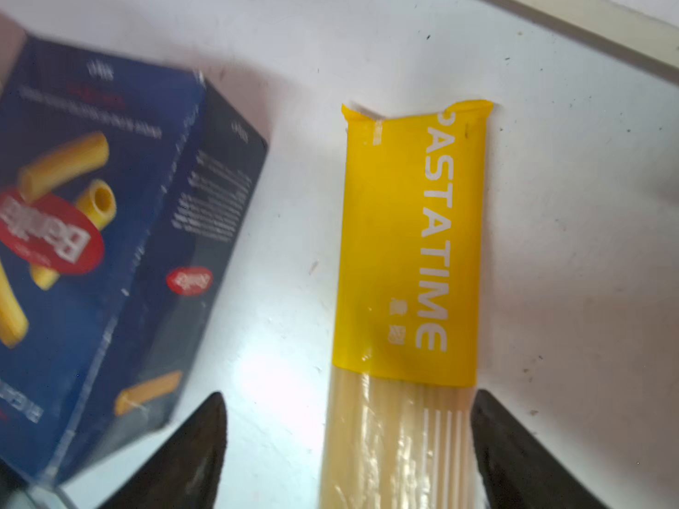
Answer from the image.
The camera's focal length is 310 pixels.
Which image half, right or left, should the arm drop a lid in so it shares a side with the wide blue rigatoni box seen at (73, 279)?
left
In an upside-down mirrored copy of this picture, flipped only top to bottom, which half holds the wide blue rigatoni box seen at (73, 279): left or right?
left
